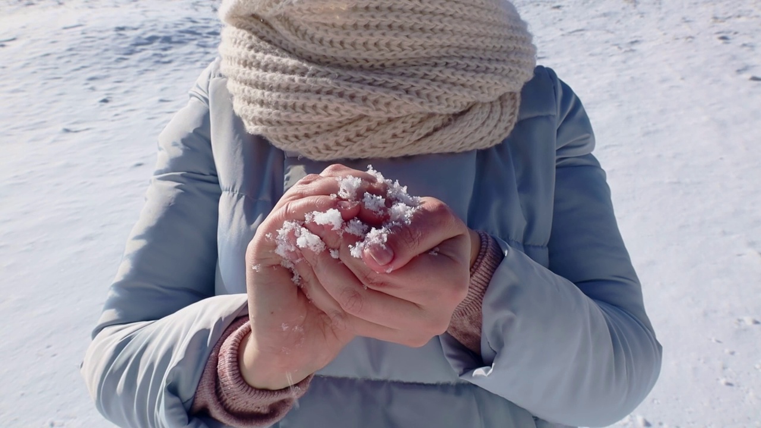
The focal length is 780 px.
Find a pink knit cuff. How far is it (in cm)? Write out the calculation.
Pixel: (475, 295)
Opposite edges: (464, 343), (491, 237)
Apparent size = sqrt((491 - 464)^2 + (343 - 237)^2) = 109 px
Physical size ≈ 8.4 cm
Depth = focal length * physical size / apparent size = 780 * 8.4 / 109 = 60.1 cm
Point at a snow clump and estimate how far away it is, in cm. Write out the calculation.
Pixel: (354, 226)
Opposite edges: (274, 252), (418, 197)
Apparent size = sqrt((418 - 274)^2 + (252 - 197)^2) = 154 px
Physical size ≈ 9.9 cm
Depth = focal length * physical size / apparent size = 780 * 9.9 / 154 = 50.1 cm
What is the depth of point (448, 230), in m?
0.510
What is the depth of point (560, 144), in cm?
71.8
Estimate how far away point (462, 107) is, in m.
0.669
